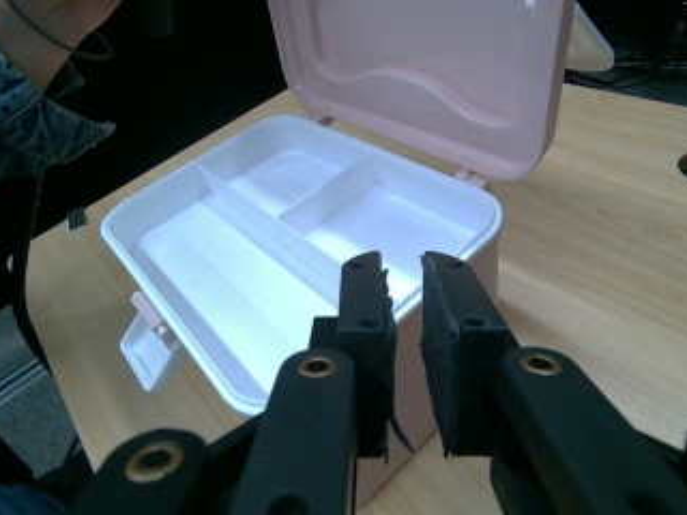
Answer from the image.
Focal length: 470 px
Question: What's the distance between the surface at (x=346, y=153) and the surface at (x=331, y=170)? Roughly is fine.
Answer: About 0.02 m

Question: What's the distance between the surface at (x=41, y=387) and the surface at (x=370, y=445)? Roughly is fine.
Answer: About 1.57 m

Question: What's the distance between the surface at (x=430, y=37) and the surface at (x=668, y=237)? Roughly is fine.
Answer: About 0.25 m

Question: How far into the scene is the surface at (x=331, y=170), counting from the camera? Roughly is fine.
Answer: About 0.33 m

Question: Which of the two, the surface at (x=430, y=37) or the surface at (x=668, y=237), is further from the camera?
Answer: The surface at (x=668, y=237)

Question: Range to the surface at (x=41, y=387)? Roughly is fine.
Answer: About 1.35 m

